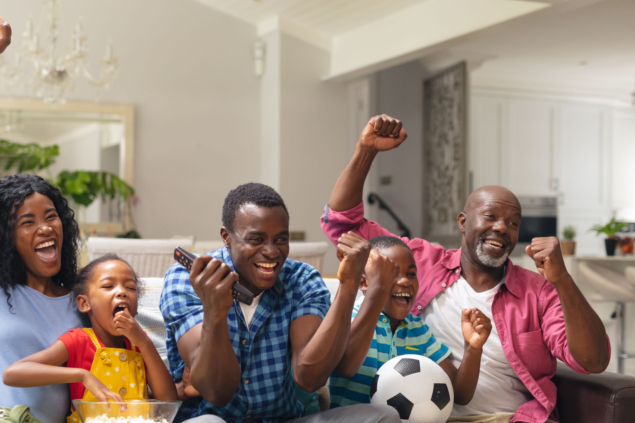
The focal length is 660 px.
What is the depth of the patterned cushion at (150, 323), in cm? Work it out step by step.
Opposite edges: (160, 277), (166, 367)
Real size ≈ 26.5 cm
Size in pixels = √((166 − 160)² + (367 − 277)²) = 90 px
Distance from the camera = focal length × real size / size in pixels = 660 × 26.5 / 90 = 194.3 cm
